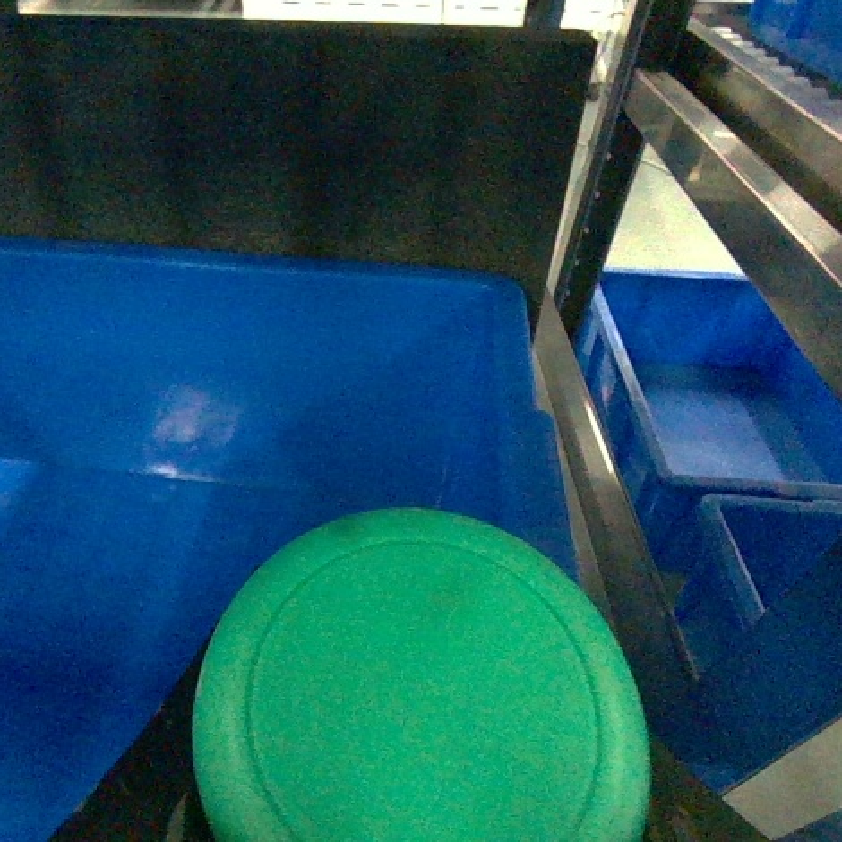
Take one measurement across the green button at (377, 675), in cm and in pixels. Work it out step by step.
Physical size ≈ 4.1 cm
Endpoints: (201, 675), (631, 675)
Apparent size = 631 - 201 = 430 px
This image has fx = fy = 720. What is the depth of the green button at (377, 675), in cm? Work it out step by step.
Depth = focal length × physical size / apparent size = 720 × 4.1 / 430 = 6.9 cm
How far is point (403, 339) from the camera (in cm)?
39.2
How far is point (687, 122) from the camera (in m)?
0.58
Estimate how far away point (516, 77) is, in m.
0.32
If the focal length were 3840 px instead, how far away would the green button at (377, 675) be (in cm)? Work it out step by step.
Depth = focal length × physical size / apparent size = 3840 × 4.1 / 430 = 36.6 cm
